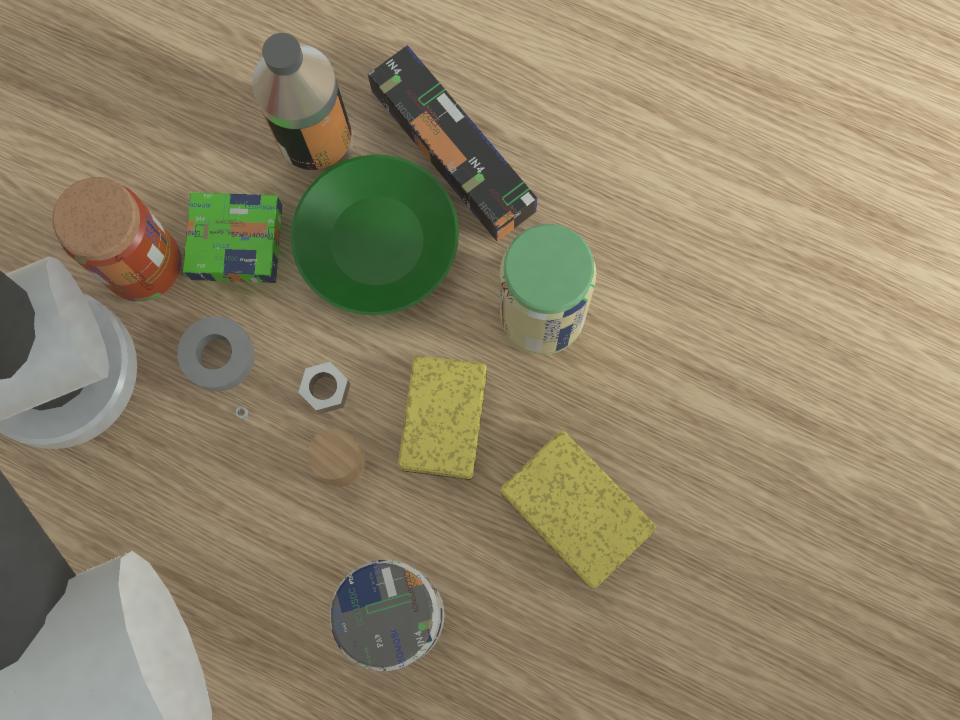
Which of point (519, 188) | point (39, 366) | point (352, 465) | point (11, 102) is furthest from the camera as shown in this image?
point (11, 102)

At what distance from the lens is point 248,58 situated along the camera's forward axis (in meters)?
1.11

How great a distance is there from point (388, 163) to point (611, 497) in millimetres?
360

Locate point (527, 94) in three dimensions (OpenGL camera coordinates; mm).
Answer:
(44, 248, -1096)

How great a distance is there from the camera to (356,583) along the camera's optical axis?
34.74 inches

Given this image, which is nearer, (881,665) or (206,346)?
(881,665)

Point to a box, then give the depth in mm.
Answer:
(452,143), 1047 mm

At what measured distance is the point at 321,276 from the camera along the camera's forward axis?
1046mm

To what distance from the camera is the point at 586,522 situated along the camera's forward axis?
979 millimetres

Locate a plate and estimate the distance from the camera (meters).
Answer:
(374, 234), 1.066 meters

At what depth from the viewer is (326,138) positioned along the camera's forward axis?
3.328 feet

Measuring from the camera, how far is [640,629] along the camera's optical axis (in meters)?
0.99

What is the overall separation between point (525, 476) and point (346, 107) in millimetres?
388

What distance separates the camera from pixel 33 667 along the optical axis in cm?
52.4

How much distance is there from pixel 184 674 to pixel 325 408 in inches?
17.60

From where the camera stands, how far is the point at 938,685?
97.7 centimetres

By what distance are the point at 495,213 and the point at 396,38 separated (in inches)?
8.42

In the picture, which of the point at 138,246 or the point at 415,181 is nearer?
the point at 138,246

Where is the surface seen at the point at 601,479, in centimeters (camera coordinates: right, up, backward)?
(10.2, -10.1, -98.6)
